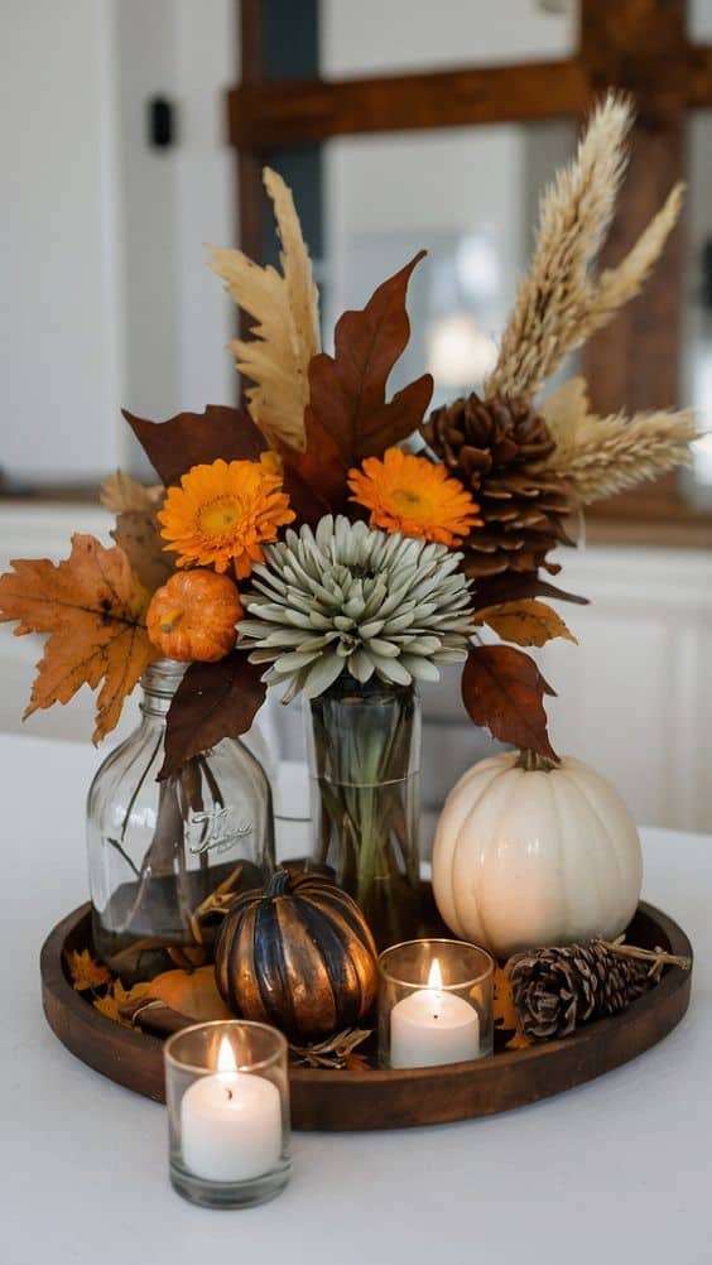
Counting whichever dimension is longest, which is bigger, the wooden round tray or the clear glass mason jar located at (171, 841)? The wooden round tray.
How far does the large brown pine cone located at (503, 481) extend at its longest? About 4 inches.
What's the minimum gripper opening that fits around the clear glass mason jar located at (171, 841)? About 4 inches.
Work out how long the glass votive candle holder located at (227, 1112) is. About 3 inches.
How wide do my fingers need to spread to hold the bronze metallic pumpkin located at (297, 957)? About 3 inches.
I need the width of the white pumpkin located at (534, 855). About 4 inches.
Please work out how wide the glass votive candle holder located at (227, 1112) is. About 2 inches.
